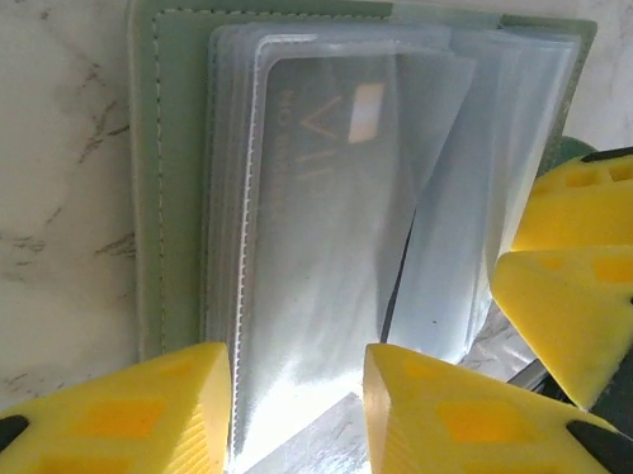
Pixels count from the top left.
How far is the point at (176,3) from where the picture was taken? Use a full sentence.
From the lens, the point at (176,3) is about 2.9 inches away.
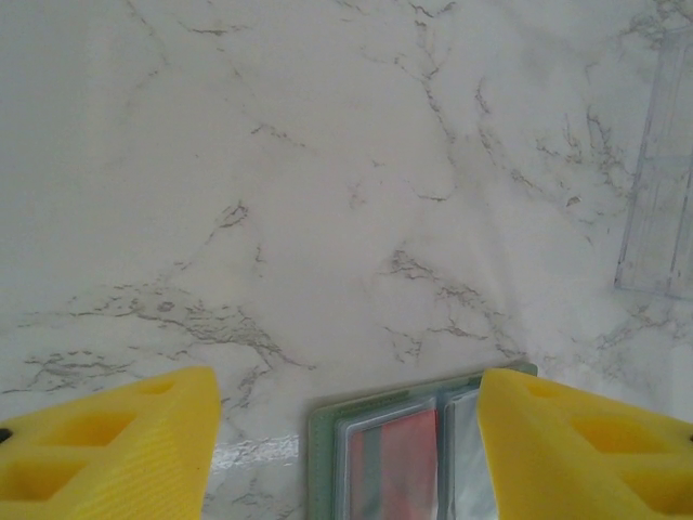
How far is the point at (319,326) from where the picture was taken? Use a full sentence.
From the lens, the point at (319,326) is about 7.8 inches away.
